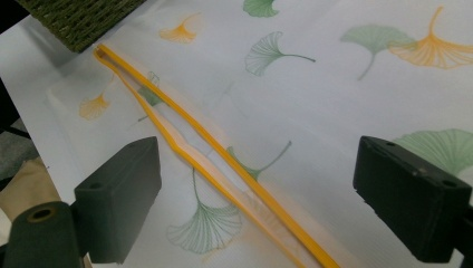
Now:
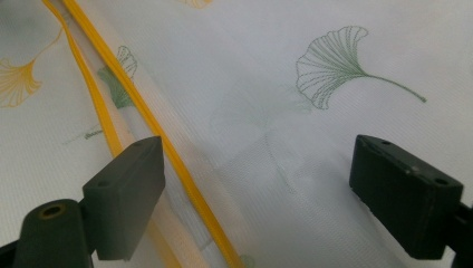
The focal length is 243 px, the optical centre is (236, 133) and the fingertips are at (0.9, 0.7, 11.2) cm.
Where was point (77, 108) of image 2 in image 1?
[131, 110]
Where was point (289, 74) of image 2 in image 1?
[241, 65]
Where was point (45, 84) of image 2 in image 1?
[112, 101]
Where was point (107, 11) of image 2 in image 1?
[137, 57]
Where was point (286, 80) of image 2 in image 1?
[239, 68]
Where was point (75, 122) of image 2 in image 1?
[131, 116]
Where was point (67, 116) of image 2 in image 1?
[127, 114]
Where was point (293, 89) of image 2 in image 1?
[244, 71]
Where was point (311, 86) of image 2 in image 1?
[254, 67]
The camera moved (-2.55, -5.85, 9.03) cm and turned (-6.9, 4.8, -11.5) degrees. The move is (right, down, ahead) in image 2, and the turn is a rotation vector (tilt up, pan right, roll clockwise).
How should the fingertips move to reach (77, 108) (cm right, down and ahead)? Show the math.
In image 1: (131, 110)
Lens distortion: small
Corrected for the turn = (131, 110) rotated by (6.9, -4.8, 11.5) degrees = (113, 54)
Shift in y = 54 - 108 = -54 px
Pixels from centre = 54 - 133 = -79 px
Depth = (focal length * move down - pixels from centre * move ahead) / shift = (243 * (-5.85) - (-79) * 9.03) / (-54) = (-1421.55 - (-713.37)) / (-54) = -708.18 / (-54) = 13.1 cm
Right of the camera = (x - centre x) * depth / focal length = (77 - 236) * 13.1 / 243 = -8.6 cm
Down from the camera = (y - centre y) * depth / focal length = (108 - 133) * 13.1 / 243 = -1.3 cm
Offset = (right, down, depth) - fingertips = (-8.6, -1.3, 13.1) - (0.9, 0.7, 11.2) = (-9.5, -2.0, 1.9) cm
Between the fingers? no
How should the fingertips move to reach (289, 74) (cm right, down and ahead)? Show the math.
In image 1: (241, 65)
Lens distortion: small
Corrected for the turn = (241, 65) rotated by (6.9, -4.8, 11.5) degrees = (238, 33)
Shift in x = 238 - 289 = -51 px
Pixels from centre = 238 - 236 = 2 px
Depth = (focal length * move right - pixels from centre * move ahead) / shift = (243 * (-2.55) - 2 * 9.03) / (-51) = (-619.65 - 18.06) / (-51) = -637.71 / (-51) = 12.5 cm
Right of the camera = (x - centre x) * depth / focal length = (289 - 236) * 12.5 / 243 = 2.7 cm
Down from the camera = (y - centre y) * depth / focal length = (74 - 133) * 12.5 / 243 = -3.0 cm
Offset = (right, down, depth) - fingertips = (2.7, -3.0, 12.5) - (0.9, 0.7, 11.2) = (1.8, -3.7, 1.3) cm
Between the fingers? no
